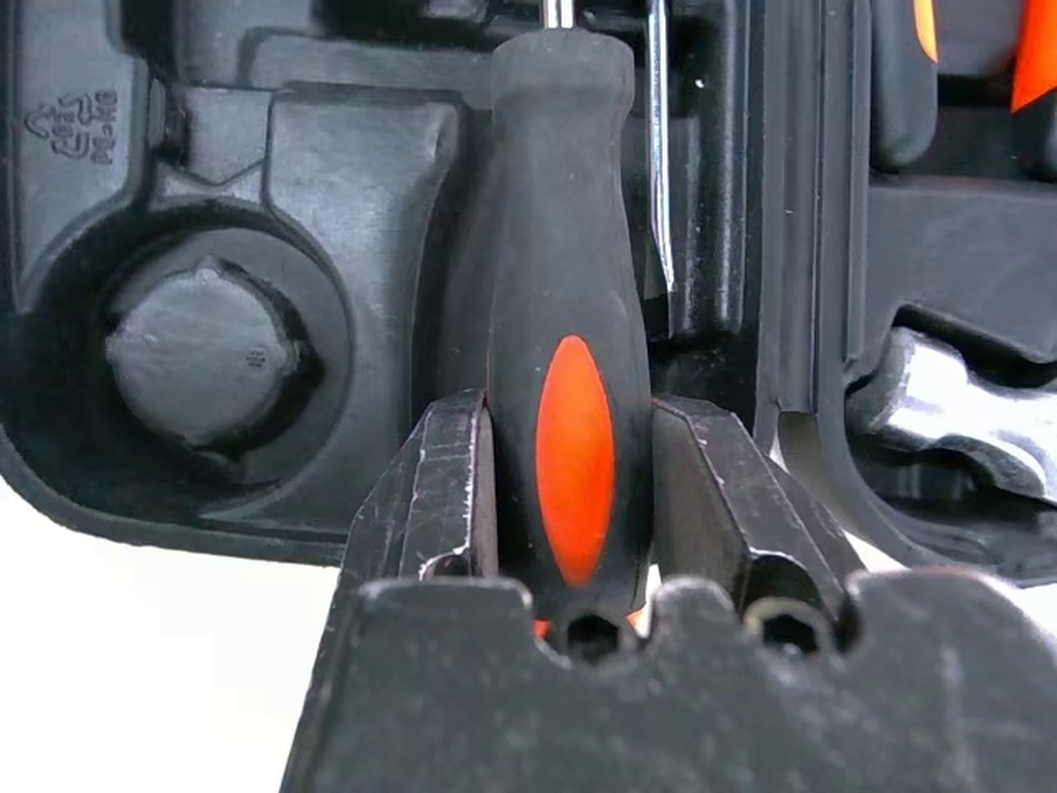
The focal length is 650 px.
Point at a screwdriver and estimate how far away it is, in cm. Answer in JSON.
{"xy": [562, 379], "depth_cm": 8.4}
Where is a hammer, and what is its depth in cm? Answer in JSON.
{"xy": [957, 413], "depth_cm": 12.4}
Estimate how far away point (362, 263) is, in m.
0.115
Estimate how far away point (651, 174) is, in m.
0.127
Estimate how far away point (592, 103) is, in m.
0.089
